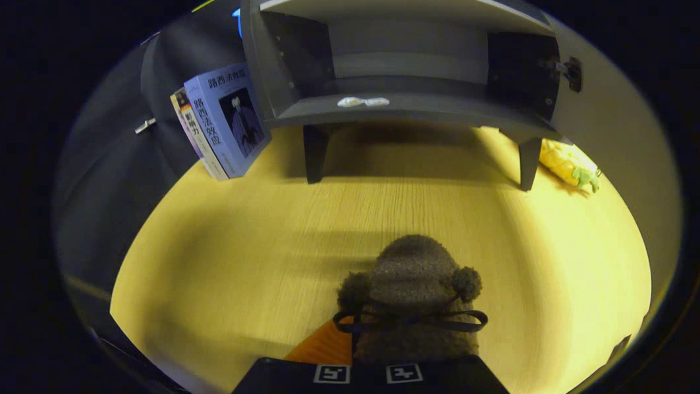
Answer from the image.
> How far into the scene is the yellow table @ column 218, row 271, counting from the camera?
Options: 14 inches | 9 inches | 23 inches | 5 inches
9 inches
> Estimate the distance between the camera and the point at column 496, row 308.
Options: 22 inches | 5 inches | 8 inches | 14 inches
5 inches
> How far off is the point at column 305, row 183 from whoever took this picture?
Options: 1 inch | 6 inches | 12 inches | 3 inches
12 inches
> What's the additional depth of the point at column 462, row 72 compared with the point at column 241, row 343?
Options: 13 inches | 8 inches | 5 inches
8 inches
